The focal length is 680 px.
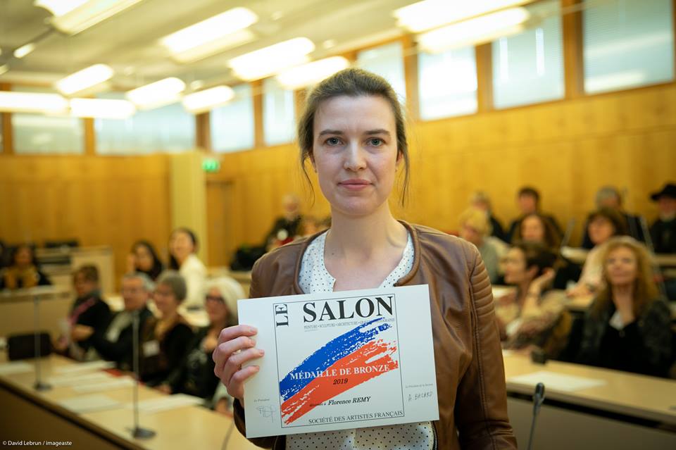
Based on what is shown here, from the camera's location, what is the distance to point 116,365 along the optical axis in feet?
16.3

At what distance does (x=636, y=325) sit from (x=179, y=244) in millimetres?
5241

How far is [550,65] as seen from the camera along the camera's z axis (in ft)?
28.7

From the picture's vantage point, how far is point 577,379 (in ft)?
10.8

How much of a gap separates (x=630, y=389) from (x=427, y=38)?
4.74 meters

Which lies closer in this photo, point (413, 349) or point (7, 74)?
point (413, 349)

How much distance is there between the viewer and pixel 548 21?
28.3ft

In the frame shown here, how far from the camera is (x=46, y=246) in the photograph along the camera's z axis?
38.5ft

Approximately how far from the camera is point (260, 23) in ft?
20.9

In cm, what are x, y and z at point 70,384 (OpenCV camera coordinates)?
(-155, 92, 395)

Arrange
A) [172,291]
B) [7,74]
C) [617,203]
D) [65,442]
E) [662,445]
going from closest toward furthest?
[662,445] < [65,442] < [172,291] < [617,203] < [7,74]

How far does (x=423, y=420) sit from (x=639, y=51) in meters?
7.80

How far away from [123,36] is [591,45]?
5949mm

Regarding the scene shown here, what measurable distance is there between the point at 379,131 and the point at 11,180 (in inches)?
486

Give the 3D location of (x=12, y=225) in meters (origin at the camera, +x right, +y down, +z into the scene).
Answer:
(-5.73, 0.00, 12.00)

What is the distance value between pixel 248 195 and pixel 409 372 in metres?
12.7

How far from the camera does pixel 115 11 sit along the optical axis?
5.20 m

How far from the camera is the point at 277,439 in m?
1.39

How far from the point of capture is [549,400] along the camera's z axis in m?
3.20

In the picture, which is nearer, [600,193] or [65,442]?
[65,442]

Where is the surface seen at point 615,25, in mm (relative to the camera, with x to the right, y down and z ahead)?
(3280, -2361, 8055)

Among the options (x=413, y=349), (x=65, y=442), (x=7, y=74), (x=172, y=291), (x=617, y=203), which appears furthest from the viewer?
(x=7, y=74)

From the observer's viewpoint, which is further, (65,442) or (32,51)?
(32,51)
